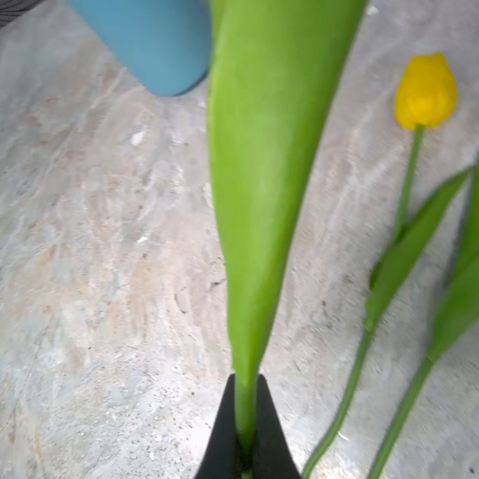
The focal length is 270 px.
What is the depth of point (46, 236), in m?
0.334
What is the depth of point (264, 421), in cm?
7.1
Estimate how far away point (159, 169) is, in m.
0.284
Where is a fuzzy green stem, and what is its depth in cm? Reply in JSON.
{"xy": [328, 440], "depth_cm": 17.1}
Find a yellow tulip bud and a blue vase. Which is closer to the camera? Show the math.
Yellow tulip bud: pixel (426, 95), depth ≈ 17.1 cm
Blue vase: pixel (157, 34), depth ≈ 23.2 cm
Compare the depths: 17.1 < 23.2
Closer: yellow tulip bud
